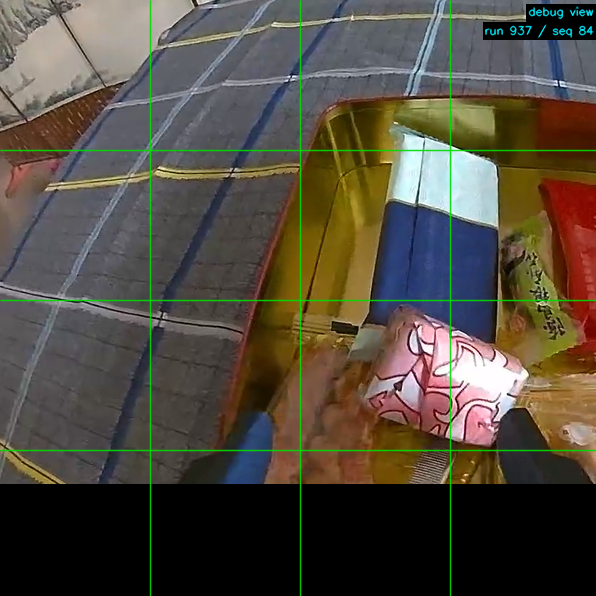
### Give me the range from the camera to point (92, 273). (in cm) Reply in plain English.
That's 28.3 cm.

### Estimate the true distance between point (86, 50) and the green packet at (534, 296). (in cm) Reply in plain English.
Best guess: 149.3 cm.

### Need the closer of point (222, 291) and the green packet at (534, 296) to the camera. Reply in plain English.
Pretty sure it's the green packet at (534, 296).

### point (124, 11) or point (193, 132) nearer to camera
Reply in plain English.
Point (193, 132), by the look of it.

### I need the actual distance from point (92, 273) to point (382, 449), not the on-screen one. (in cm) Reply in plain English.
It comes to 23.3 cm.

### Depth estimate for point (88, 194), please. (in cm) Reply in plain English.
It's 34.7 cm away.

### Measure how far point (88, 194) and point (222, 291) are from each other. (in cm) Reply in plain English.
I'd say 19.3 cm.

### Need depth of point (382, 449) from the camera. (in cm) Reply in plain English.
It's 13.0 cm away.

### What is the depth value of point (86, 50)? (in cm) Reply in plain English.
Roughly 123.1 cm.

